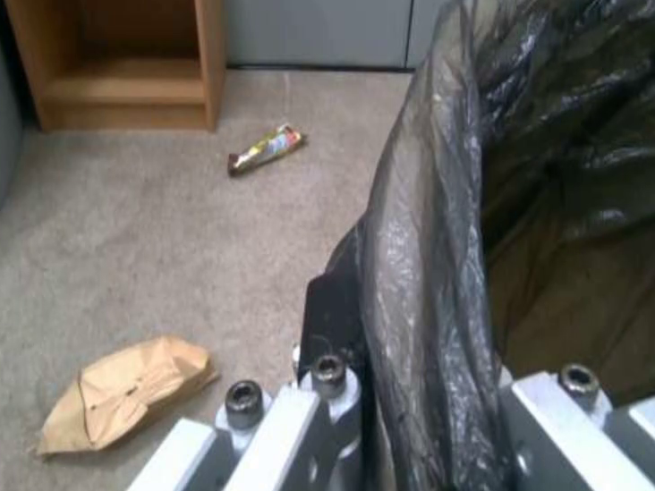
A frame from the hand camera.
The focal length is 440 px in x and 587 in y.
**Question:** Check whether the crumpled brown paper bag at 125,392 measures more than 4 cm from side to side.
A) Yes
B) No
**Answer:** A)

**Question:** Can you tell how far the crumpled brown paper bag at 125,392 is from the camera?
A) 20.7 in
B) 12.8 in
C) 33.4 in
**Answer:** A)

